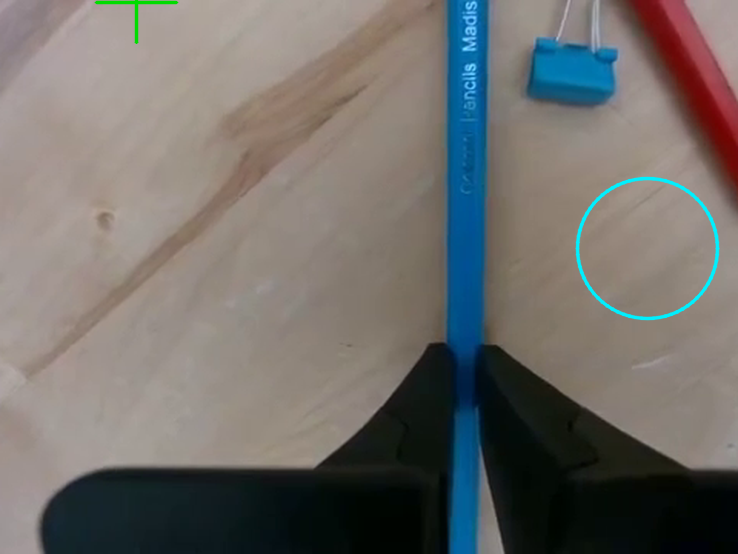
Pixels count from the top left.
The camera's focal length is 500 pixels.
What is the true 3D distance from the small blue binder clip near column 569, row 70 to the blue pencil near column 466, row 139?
It comes to 0.9 in.
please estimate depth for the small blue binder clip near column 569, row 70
3.5 in.
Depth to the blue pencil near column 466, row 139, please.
It's roughly 3.7 in from the lens.
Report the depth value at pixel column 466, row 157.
It's 3.7 in away.
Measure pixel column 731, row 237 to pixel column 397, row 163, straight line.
Approximately 2.8 in.
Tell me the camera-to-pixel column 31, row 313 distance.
About 4.6 in from the camera.
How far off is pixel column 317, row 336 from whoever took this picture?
4.4 in from the camera.
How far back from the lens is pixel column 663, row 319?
Roughly 4.0 in.
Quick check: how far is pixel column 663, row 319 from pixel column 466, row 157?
I get 2.2 in.
